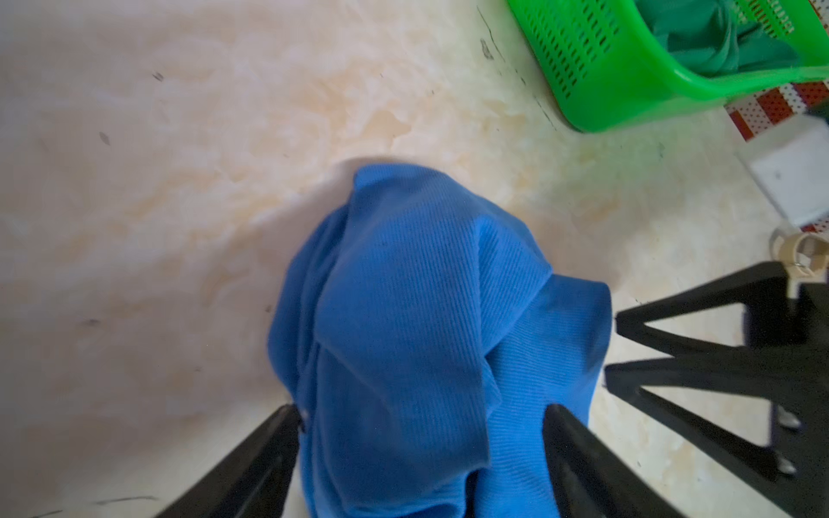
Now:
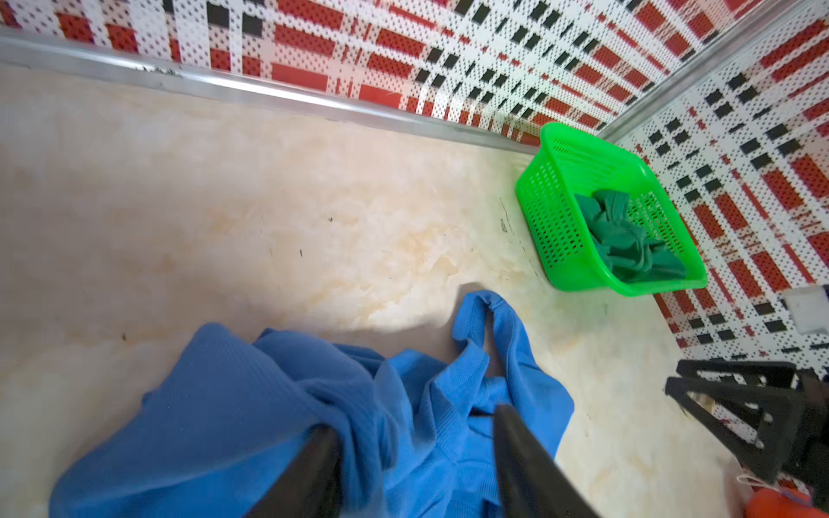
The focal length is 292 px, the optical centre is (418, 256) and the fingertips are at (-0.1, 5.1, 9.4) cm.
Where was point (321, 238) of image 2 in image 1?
[143, 110]
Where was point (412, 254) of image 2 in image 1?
[323, 112]
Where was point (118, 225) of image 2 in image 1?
out of view
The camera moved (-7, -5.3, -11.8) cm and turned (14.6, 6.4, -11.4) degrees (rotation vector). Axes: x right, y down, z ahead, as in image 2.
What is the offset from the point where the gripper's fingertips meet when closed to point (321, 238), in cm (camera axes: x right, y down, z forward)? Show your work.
Match in image 1: (143, 110)
Lens distortion: small
Without the rotation = (143, 110) rotated by (-14.6, -6.4, 11.4) degrees = (141, 131)
Disparity in x = 141 - 321 = -180 px
Pixels from centre = 141 - 418 = -277 px
Depth = (focal length · move right - pixels from centre · move ahead) / disparity = (292 · (-7) - (-277) · (-11.8)) / (-180) = (-2044 - 3268.6) / (-180) = -5312.6 / (-180) = 29.5 cm
Right of the camera ≈ -9.8 cm
Down from the camera ≈ -1.6 cm
Offset = (right, down, depth) - fingertips = (-9.8, -1.6, 29.5) - (-0.1, 5.1, 9.4) = (-9.7, -6.7, 20.1) cm
Would closing now pinch that exact spot? no
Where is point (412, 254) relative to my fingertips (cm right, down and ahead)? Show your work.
Match in image 1: (323, 112)
Lens distortion: small
Without the rotation = (323, 112) rotated by (-14.6, -6.4, 11.4) degrees = (318, 174)
Disparity in x = 318 - 412 = -94 px
Pixels from centre = 318 - 418 = -100 px
Depth = (focal length · move right - pixels from centre · move ahead) / disparity = (292 · (-7) - (-100) · (-11.8)) / (-94) = (-2044 - 1180) / (-94) = -3224 / (-94) = 34.3 cm
Right of the camera = (x - centre x) · depth / focal length = (412 - 418) · 34.3 / 292 = -0.7 cm
Down from the camera = (y - centre y) · depth / focal length = (254 - 256) · 34.3 / 292 = -0.2 cm
Offset = (right, down, depth) - fingertips = (-0.7, -0.2, 34.3) - (-0.1, 5.1, 9.4) = (-0.6, -5.3, 24.9) cm
Would closing now pinch that exact spot? no
